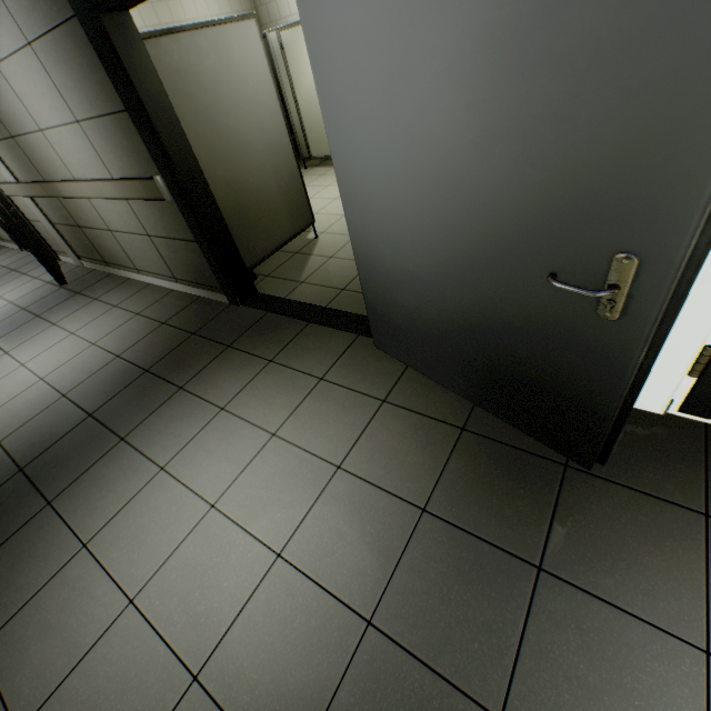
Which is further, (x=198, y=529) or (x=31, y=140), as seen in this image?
(x=31, y=140)

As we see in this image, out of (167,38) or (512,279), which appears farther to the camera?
(167,38)

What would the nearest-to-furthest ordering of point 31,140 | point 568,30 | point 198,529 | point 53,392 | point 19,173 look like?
point 568,30
point 198,529
point 53,392
point 31,140
point 19,173

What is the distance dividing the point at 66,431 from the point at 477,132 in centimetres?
318

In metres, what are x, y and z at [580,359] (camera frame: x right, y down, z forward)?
(0.83, 0.01, 1.32)

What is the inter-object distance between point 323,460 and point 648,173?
1.76 m

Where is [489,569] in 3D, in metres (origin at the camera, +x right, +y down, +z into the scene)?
(0.54, 0.87, 1.44)

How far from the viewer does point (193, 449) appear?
7.32ft

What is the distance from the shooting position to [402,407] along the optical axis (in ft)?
7.01

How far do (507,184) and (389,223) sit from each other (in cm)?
63

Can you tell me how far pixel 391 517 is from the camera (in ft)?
5.50

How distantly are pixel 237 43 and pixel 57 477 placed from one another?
3512 mm

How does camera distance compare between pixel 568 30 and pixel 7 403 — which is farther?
pixel 7 403

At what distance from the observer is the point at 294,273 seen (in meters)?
3.69

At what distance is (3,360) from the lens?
3.61 m

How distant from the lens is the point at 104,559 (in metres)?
1.82

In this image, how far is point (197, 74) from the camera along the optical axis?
270 centimetres

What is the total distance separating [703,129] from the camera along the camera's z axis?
30.0 inches

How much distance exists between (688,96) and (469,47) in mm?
562

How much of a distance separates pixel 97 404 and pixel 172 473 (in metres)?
1.16

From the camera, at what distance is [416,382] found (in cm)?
226

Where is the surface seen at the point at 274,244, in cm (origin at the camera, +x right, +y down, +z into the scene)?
(-84, -116, 372)

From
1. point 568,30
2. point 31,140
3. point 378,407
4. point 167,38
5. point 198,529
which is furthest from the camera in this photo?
point 31,140
